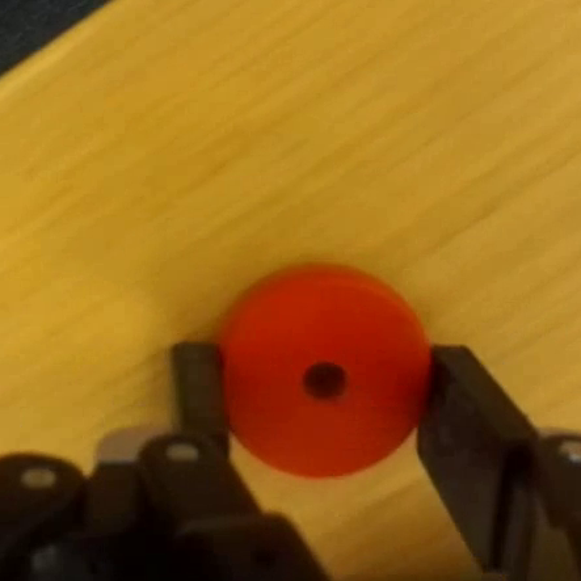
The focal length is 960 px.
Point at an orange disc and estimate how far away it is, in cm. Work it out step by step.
Location: (323, 333)
Edge pixels: (325, 266), (325, 476)
Size in pixels = 476 - 266 = 210 px
Actual size ≈ 3.6 cm
Distance from the camera = focal length × actual size / size in pixels = 960 × 3.6 / 210 = 16.5 cm
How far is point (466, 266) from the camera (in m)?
0.172
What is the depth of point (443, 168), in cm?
16.8
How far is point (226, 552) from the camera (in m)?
0.097
